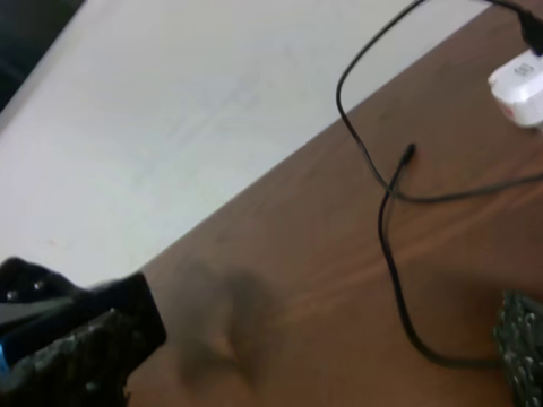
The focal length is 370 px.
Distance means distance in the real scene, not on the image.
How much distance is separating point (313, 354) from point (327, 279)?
0.076 m

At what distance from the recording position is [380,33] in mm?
511

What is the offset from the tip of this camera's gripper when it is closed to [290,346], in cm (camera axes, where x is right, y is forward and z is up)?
(1.0, 24.6, -9.9)

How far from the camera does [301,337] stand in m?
0.337

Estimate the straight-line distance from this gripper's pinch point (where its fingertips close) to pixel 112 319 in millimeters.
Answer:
46

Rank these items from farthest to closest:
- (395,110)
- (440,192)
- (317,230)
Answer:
(395,110) > (317,230) > (440,192)

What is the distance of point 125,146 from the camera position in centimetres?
65.3

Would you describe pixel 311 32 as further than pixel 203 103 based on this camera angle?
No

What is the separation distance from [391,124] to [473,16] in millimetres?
205

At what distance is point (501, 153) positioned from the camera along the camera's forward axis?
301 millimetres

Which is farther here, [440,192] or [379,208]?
[379,208]

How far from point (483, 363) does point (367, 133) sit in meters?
0.346

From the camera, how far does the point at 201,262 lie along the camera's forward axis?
0.618 m

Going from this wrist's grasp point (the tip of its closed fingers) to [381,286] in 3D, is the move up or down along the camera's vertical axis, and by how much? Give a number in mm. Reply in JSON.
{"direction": "down", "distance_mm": 36}

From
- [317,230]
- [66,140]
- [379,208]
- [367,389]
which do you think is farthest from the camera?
[66,140]

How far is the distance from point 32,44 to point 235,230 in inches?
16.42

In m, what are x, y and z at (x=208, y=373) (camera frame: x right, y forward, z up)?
(-0.067, 0.405, -0.185)

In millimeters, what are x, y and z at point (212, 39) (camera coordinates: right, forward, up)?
(-85, 539, 239)

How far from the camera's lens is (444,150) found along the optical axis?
1.172 ft

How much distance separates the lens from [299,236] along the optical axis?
17.84 inches

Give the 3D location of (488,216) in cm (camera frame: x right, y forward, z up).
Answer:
(16.8, 27.0, -1.0)

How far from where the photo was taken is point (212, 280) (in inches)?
21.47

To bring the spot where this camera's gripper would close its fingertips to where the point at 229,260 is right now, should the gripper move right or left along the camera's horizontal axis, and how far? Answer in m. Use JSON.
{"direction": "left", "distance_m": 0.069}

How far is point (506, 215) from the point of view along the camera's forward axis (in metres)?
0.260

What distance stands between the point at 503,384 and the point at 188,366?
1.149 ft

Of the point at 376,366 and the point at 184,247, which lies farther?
the point at 184,247

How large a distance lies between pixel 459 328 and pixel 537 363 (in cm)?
18.0
